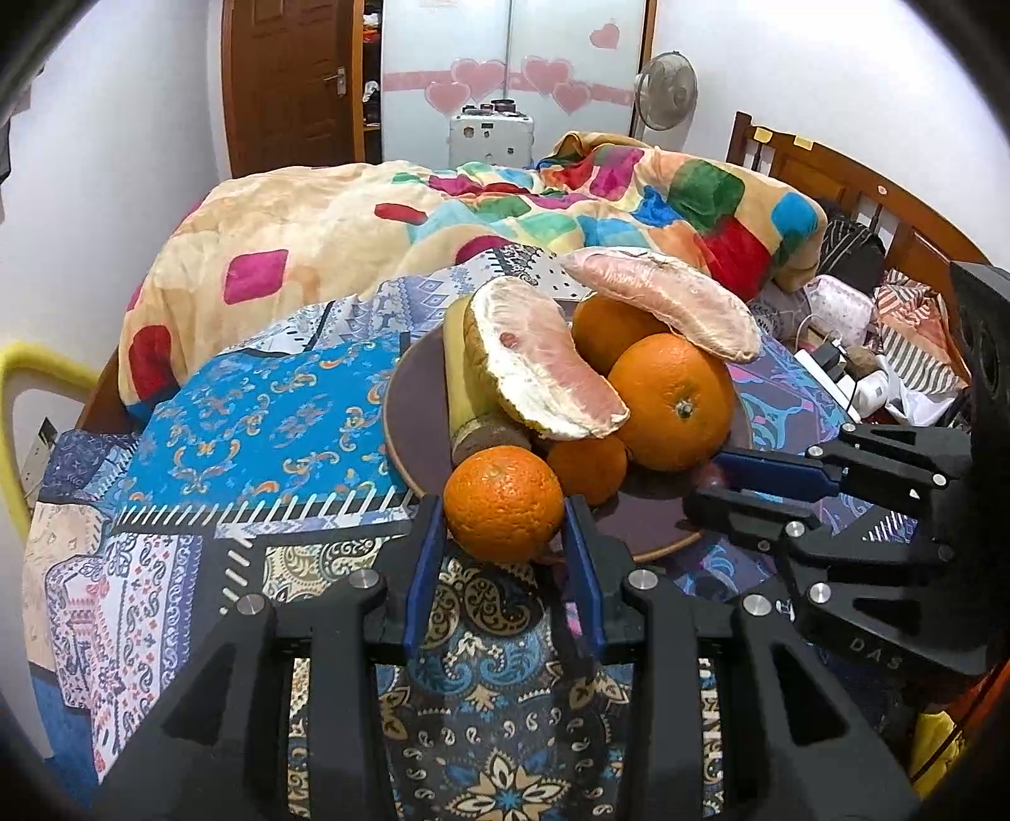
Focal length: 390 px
Is the small orange small enough across to fit a 2 cm opening?
Answer: no
Which is at a greater distance from the camera, the small orange or the brown plate?
Answer: brown plate
How far do you reckon the brown plate at [411, 436] is from the small orange at [504, 503]? Report lengths in cm. Leave out the unit.
Answer: 8.4
